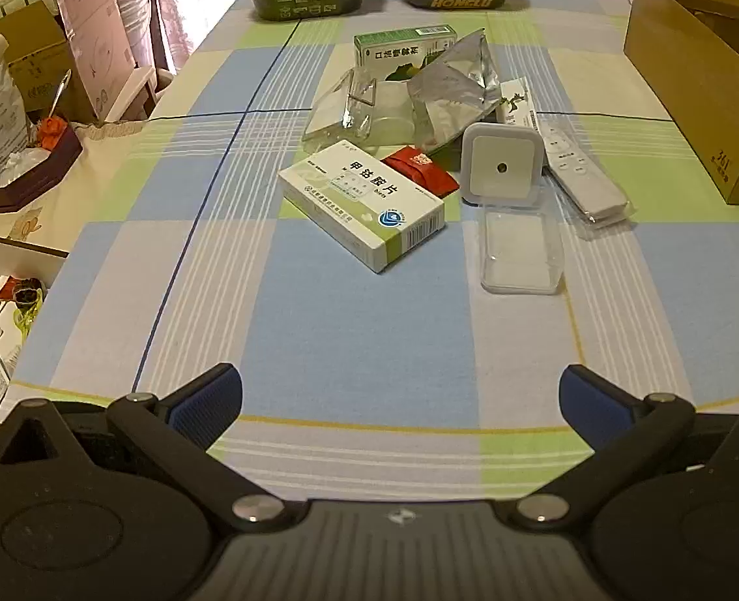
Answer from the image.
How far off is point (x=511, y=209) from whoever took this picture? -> Roughly 38 centimetres.
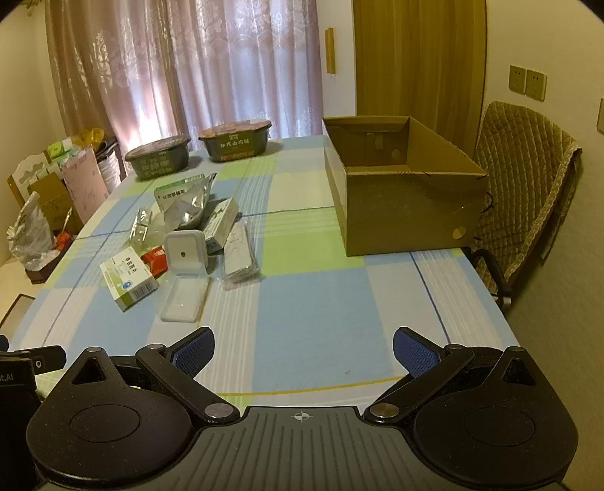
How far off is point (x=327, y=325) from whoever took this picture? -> Roughly 32 centimetres.
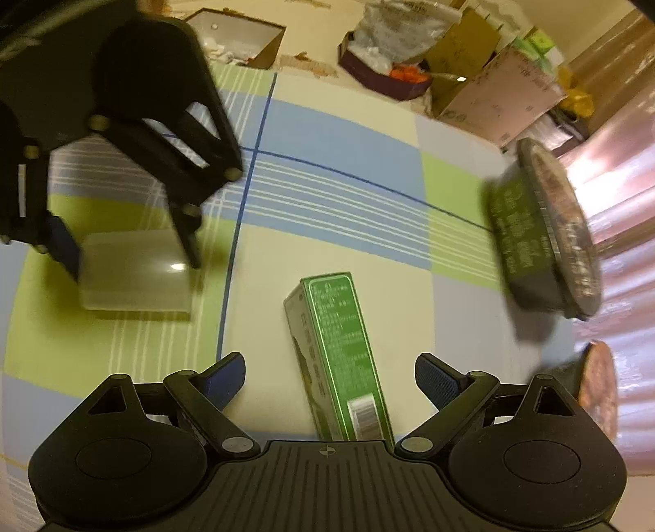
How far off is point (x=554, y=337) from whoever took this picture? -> Roughly 33 centimetres.
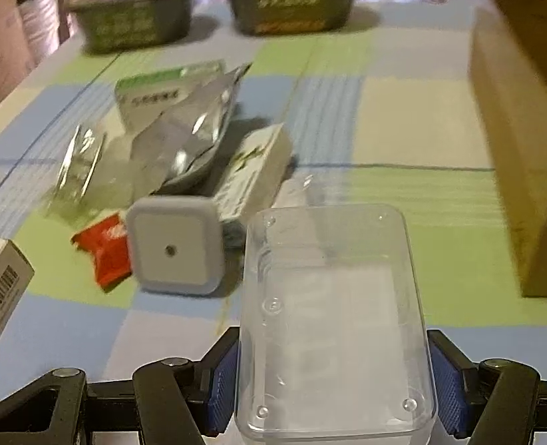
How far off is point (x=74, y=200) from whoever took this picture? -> Roughly 41 centimetres.
